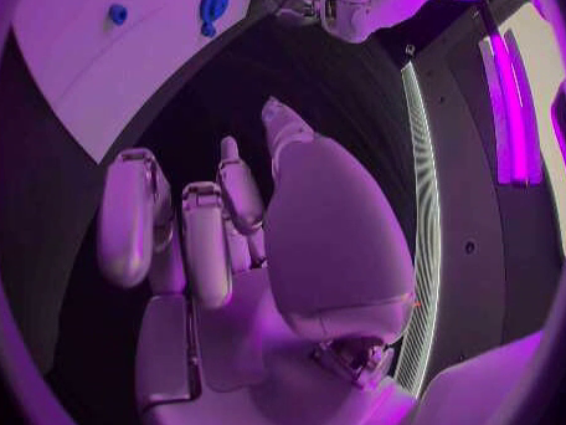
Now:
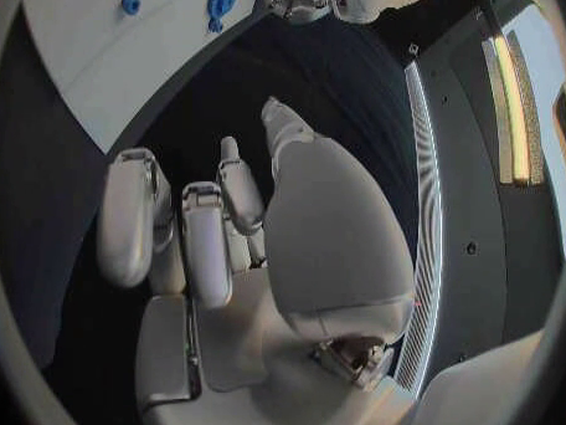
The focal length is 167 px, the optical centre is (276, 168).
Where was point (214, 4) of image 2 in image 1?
[206, 8]
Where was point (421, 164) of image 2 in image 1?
[418, 166]
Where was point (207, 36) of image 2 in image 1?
[200, 41]
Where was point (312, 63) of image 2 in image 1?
[308, 66]
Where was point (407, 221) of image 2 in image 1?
[406, 221]
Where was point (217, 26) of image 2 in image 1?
[210, 31]
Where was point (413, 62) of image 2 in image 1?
[410, 62]
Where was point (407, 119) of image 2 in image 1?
[404, 121]
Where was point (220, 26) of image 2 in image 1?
[213, 30]
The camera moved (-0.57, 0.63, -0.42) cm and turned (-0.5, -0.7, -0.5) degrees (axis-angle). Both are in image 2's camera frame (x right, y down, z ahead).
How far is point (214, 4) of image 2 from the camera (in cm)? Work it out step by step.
Match in image 1: (206, 8)
Lens distortion: too large to triangulate
Depth ≈ 19.7 cm
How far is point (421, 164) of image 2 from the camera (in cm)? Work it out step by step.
Match in image 1: (418, 166)
Lens distortion: too large to triangulate
Depth ≈ 128.6 cm
